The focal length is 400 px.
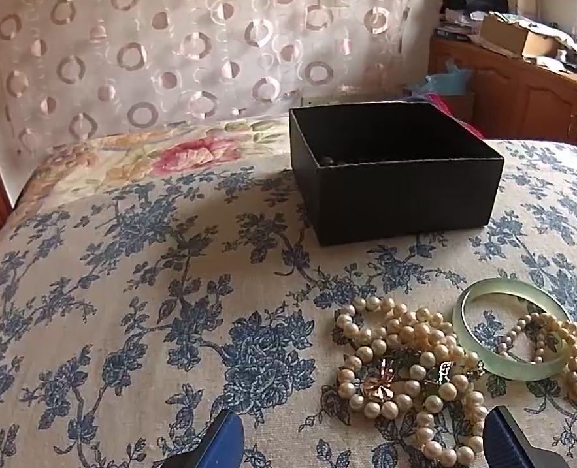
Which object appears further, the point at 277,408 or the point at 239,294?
the point at 239,294

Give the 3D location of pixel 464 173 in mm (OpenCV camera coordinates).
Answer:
(111, -42, 240)

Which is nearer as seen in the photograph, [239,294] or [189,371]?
[189,371]

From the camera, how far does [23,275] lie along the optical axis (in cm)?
27.6

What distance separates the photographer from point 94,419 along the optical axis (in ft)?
0.548

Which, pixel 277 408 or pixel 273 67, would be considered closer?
pixel 277 408

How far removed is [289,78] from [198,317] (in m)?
2.047

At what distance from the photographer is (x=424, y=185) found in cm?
24.2

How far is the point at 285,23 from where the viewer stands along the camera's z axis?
189.0cm

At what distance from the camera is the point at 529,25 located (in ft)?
4.583

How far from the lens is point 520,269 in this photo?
0.753ft

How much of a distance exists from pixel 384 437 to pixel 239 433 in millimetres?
75

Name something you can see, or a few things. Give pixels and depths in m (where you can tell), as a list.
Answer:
- open black box (395, 169): 0.233 m
- patterned curtain (196, 2): 1.732 m
- pale green jade bangle (513, 335)

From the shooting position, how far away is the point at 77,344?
0.687ft

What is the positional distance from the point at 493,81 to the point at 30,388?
79.21 inches

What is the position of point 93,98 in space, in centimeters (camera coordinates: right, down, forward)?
(-102.9, -73.2, 184.0)

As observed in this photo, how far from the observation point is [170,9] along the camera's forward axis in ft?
5.634

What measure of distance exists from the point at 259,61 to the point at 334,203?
1963mm
